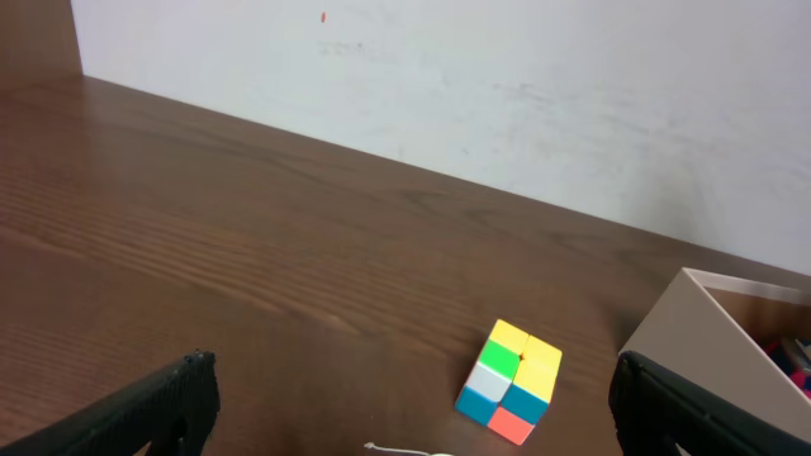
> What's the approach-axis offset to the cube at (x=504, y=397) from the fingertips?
The remaining forward travel before the fingers are even with the cube at (x=504, y=397) is 11.6 cm.
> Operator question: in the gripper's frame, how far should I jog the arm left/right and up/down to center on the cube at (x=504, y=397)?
The in-plane displacement from the gripper axis to the cube at (x=504, y=397) amounts to 6.2 cm to the right and 13.8 cm down.
